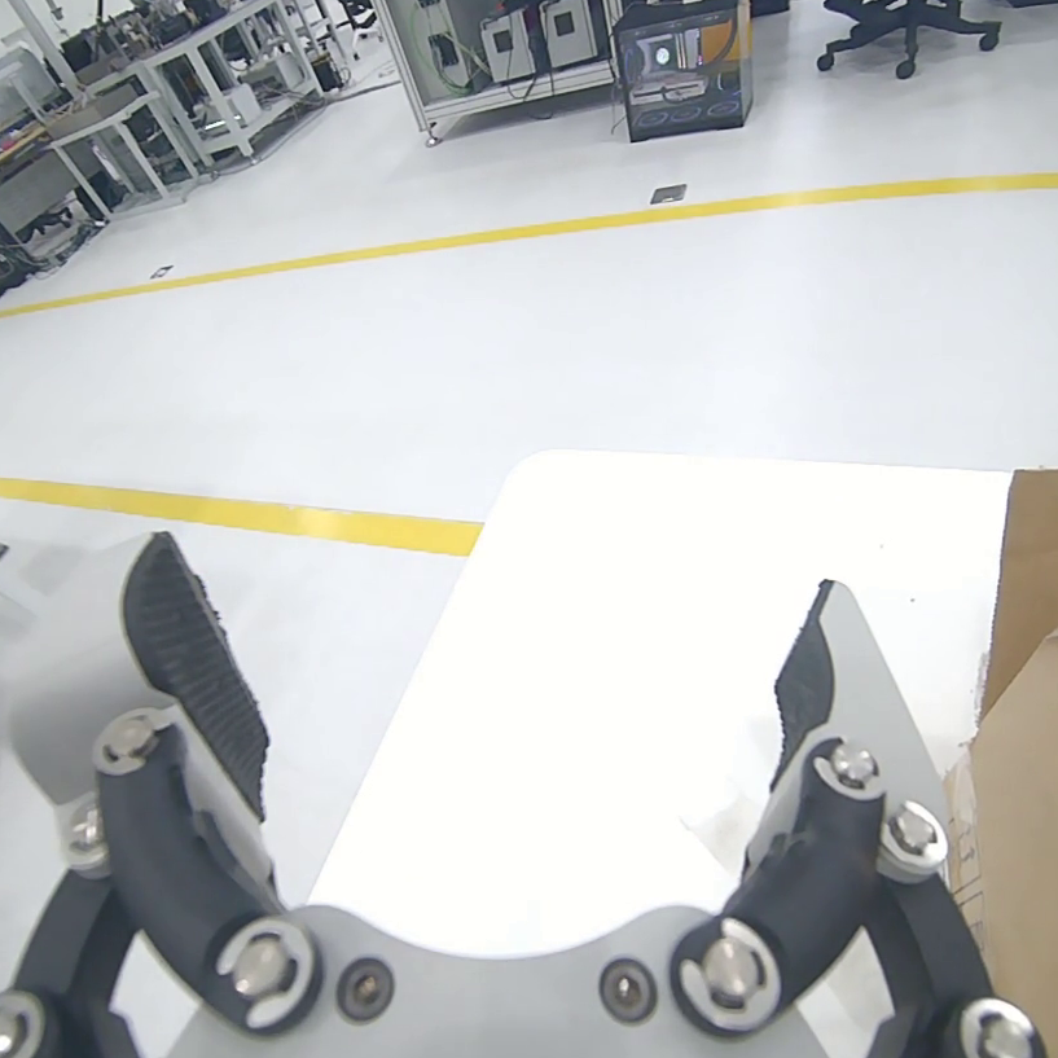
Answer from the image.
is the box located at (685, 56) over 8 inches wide Yes.
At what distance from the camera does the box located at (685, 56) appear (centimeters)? ~225.9 centimeters.
